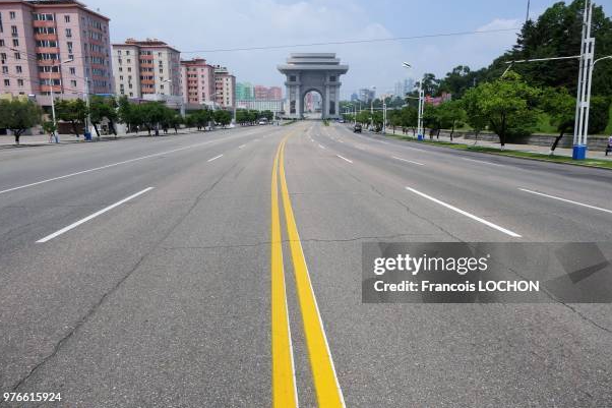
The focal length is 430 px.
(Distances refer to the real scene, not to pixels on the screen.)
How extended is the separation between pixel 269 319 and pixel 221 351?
2.10 ft

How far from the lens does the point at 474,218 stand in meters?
8.29

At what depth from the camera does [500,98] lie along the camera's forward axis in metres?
30.3

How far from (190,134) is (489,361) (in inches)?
2677

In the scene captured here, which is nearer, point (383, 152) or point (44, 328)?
point (44, 328)

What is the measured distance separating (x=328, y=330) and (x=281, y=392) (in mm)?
929

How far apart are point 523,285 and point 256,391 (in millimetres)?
3370

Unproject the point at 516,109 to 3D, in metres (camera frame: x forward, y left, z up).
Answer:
(30.62, -14.87, 6.66)

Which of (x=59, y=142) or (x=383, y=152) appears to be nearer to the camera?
(x=383, y=152)

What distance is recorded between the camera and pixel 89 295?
179 inches

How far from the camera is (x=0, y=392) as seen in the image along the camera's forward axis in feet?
9.80

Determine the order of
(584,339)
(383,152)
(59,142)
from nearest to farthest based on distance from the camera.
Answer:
1. (584,339)
2. (383,152)
3. (59,142)

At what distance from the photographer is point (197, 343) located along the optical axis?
11.7 ft

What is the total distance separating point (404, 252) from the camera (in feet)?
19.8

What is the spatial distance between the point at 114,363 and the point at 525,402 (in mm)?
2934

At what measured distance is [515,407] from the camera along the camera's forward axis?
284cm

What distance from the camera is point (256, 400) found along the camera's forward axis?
2.90 metres

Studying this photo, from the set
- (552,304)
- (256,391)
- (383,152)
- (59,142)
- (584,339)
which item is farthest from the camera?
(59,142)

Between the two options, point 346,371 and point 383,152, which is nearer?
point 346,371

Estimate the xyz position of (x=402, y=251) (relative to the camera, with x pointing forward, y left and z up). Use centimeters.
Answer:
(607, -134, -67)

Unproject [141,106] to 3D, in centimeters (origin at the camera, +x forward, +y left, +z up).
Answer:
(6442, 2435, 1447)

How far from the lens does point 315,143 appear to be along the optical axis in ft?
128

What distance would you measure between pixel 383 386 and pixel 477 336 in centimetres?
117
